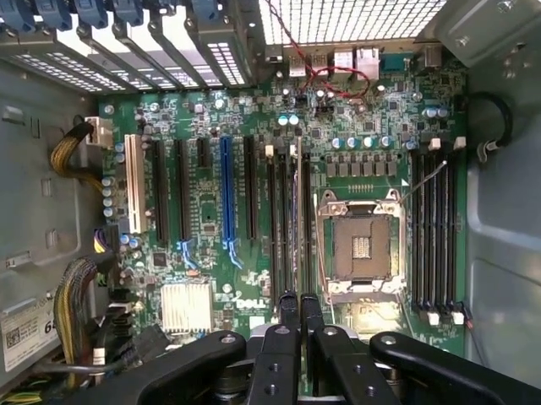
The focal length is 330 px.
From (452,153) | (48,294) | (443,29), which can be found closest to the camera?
(443,29)

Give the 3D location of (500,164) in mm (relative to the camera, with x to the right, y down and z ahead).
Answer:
(171, -31, 243)

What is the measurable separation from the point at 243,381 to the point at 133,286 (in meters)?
0.241

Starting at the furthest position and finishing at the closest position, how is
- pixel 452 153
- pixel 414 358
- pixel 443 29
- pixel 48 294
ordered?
pixel 452 153, pixel 48 294, pixel 443 29, pixel 414 358

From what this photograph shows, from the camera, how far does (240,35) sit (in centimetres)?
19.6

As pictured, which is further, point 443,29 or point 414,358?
point 443,29

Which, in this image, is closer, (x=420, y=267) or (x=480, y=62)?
(x=480, y=62)

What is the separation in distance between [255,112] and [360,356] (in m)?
0.239

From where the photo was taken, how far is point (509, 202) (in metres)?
0.234

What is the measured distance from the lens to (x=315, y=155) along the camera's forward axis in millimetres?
291

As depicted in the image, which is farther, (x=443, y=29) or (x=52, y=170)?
(x=52, y=170)

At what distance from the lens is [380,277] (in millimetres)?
292

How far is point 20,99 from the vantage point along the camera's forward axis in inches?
8.69

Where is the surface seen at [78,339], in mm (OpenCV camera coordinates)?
(-135, 94, 232)

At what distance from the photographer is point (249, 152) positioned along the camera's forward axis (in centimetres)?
28.7

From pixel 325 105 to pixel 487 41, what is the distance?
11.7 cm

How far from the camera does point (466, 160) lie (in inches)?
11.19

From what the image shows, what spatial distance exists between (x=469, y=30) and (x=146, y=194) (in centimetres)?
27.1

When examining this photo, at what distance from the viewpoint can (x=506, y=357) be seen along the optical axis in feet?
0.783

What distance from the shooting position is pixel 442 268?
0.952ft

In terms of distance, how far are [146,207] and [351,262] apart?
18.9cm

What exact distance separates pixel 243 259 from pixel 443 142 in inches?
7.76

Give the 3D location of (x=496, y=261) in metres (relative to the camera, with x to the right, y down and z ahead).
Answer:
(0.171, 0.041, 0.248)
